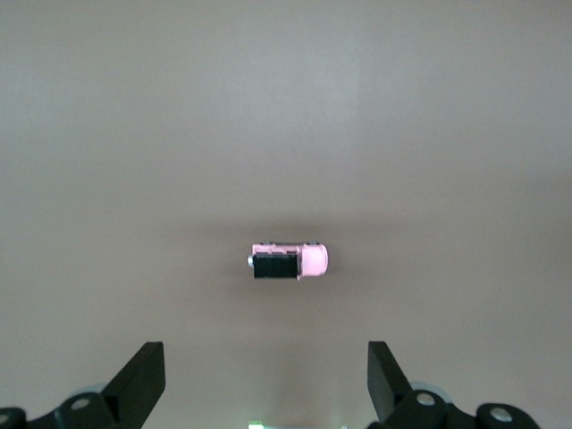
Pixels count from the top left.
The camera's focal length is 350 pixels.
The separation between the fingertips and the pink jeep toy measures thirty-nine centimetres.
